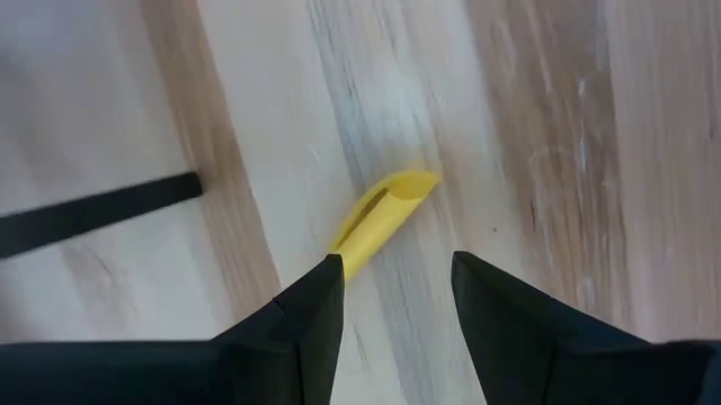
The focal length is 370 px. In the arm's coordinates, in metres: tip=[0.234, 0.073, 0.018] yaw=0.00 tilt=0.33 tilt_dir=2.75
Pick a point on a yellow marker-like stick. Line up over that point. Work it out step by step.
Yellow marker-like stick: pixel (381, 212)
Going straight down, the gripper lands at: (417, 236)
Gap right in the picture ≈ -0.013 m
Gap up in the picture ≈ 0.011 m
Picture right, in the arm's axes = (cos(yaw), sin(yaw)) = (cos(0.00), sin(0.00)) = (1.000, 0.000)
Picture up, in the arm's axes = (-sin(yaw), cos(yaw)) = (0.000, 1.000)
Move = gap right × picture right + gap up × picture up = -0.013 × (1.000, 0.000) + 0.011 × (0.000, 1.000) = (-0.013, 0.011) m
Target = tip + move = (0.234, 0.073) + (-0.013, 0.011) = (0.221, 0.084) m
Length of the move = √((-0.013)² + 0.011²) = 0.017 m
Lined up to begin with (within 0.02 m)? 0.017 < 0.02, so yes
